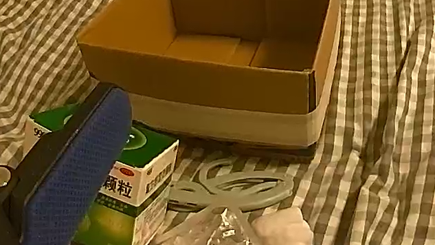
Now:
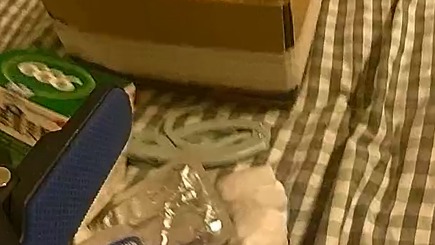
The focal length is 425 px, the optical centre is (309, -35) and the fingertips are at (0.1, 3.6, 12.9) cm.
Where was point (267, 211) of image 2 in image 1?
[297, 244]
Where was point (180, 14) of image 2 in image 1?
[218, 80]
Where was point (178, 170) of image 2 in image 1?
[217, 212]
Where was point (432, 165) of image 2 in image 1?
[434, 207]
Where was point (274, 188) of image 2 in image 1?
[301, 226]
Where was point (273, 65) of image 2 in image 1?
[296, 125]
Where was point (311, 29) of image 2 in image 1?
[327, 94]
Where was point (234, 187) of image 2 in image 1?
[266, 226]
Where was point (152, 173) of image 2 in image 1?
[191, 216]
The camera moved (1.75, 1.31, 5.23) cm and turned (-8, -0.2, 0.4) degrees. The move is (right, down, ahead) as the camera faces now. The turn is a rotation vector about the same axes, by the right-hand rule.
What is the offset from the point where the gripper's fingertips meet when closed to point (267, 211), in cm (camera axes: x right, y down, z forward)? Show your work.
Match in image 1: (297, 244)
Lens distortion: too large to triangulate
Estimated depth ≈ 20.5 cm
Right of the camera ≈ -2.3 cm
Down from the camera ≈ 13.5 cm
Offset = (right, down, depth) − fingertips = (-2.3, 13.5, 20.5) − (0.1, 3.6, 12.9) = (-2.4, 9.9, 7.6) cm
Would closing now pinch that exact spot? no
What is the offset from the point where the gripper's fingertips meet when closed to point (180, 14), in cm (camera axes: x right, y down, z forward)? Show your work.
Match in image 1: (218, 80)
Lens distortion: small
Corrected for the turn = (218, 80) rotated by (8, 0.2, -0.4) degrees = (223, 19)
Disparity in x = 223 − 180 = 43 px
Pixels from centre = 223 − 309 = -86 px
Depth = (focal length × move right − pixels from centre × move ahead) ÷ disparity = (425 × 1.75 − (-86) × 5.23) ÷ 43 = (743.75 − (-449.78)) ÷ 43 = 1193.53 ÷ 43 = 27.8 cm
Right of the camera ≈ -8.7 cm
Down from the camera ≈ 3.3 cm
Offset = (right, down, depth) − fingertips = (-8.7, 3.3, 27.8) − (0.1, 3.6, 12.9) = (-8.8, -0.3, 14.9) cm
Would closing now pinch that exact spot? no
